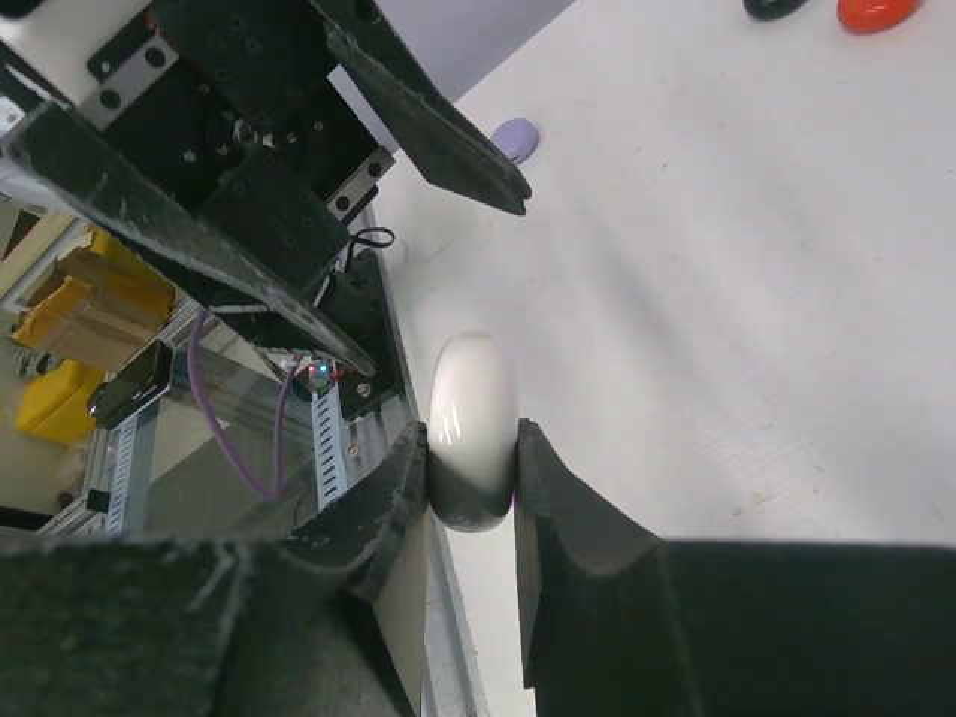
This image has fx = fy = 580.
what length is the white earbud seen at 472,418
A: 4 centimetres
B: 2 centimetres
A
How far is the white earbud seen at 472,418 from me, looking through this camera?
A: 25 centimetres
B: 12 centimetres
B
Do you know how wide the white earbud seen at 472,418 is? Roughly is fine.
2 centimetres
